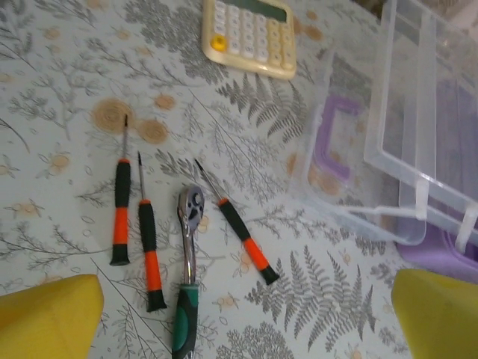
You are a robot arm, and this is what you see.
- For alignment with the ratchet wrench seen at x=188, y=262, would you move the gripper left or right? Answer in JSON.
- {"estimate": "left"}
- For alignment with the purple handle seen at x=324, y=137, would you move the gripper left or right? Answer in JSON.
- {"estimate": "right"}
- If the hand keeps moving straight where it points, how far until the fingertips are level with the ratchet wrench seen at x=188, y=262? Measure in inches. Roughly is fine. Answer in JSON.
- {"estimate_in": 5}
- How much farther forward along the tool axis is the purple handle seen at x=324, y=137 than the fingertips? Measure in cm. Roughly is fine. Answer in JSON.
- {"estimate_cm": 30}
